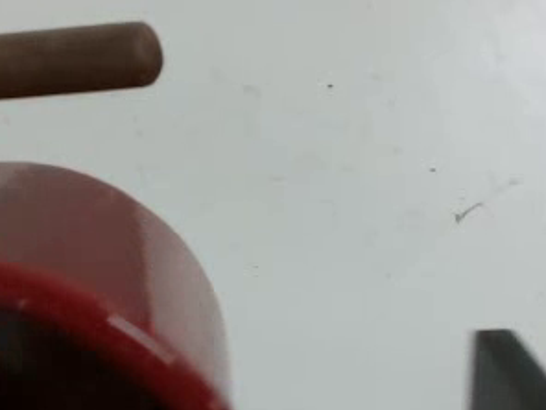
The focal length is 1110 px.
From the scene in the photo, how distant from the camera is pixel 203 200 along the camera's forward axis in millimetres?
524

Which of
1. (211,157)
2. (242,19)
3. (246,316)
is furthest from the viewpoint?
(242,19)

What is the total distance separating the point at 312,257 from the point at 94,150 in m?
0.114

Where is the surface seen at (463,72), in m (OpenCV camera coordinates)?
(0.105, -0.073, 0.643)

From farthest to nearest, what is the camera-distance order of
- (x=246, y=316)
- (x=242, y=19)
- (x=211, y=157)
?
(x=242, y=19) → (x=211, y=157) → (x=246, y=316)

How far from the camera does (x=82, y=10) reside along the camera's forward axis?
57.9 centimetres

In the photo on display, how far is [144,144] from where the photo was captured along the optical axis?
1.755ft

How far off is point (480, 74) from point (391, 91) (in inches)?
2.43

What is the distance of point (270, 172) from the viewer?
55.0 cm

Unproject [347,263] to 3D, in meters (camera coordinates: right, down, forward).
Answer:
(0.035, 0.027, 0.528)

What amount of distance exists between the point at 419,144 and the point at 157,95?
5.52 inches

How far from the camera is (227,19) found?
2.002 feet

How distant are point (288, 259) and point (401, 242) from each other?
0.062m

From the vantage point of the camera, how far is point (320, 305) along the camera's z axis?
508mm

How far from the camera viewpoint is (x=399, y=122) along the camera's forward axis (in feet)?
1.971

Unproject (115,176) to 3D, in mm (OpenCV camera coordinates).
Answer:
(-73, -14, 517)

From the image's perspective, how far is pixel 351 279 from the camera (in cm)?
52.3

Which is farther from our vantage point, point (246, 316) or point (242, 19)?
point (242, 19)

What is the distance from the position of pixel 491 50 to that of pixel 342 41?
0.093 m

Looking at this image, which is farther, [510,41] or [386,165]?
[510,41]

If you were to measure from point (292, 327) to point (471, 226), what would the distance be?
0.408 feet

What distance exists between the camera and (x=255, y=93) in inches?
22.89
